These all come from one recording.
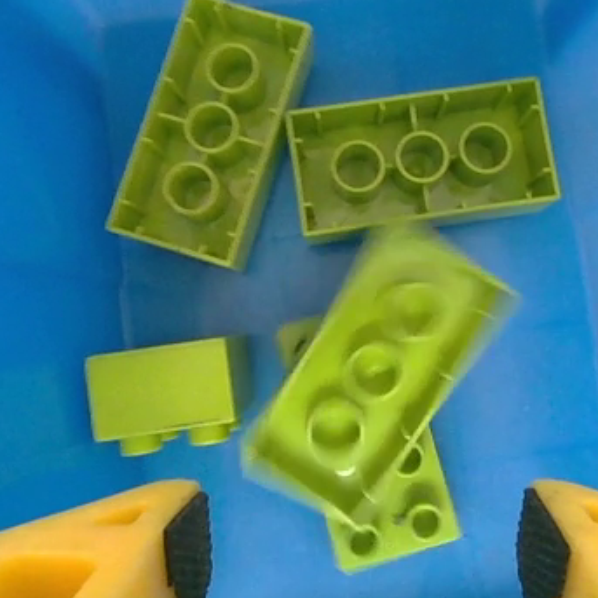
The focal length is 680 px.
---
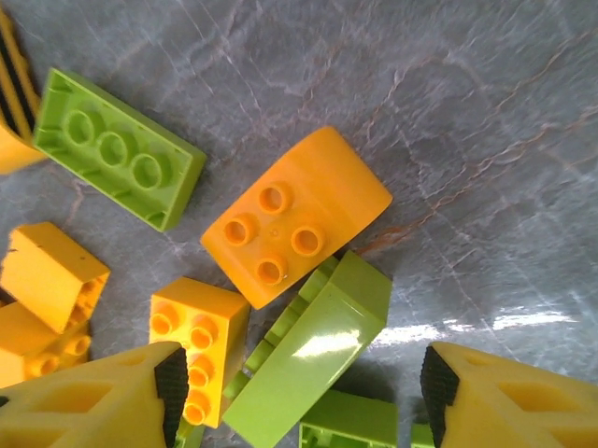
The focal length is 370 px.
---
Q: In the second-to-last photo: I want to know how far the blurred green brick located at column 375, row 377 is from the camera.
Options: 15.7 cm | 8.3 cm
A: 15.7 cm
